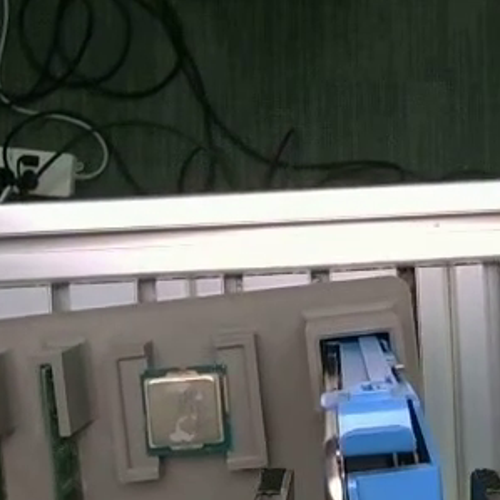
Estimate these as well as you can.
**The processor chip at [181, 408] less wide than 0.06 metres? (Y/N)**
Y.

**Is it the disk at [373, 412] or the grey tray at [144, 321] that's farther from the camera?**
The grey tray.

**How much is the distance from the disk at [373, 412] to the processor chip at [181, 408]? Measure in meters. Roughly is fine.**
0.15 metres.

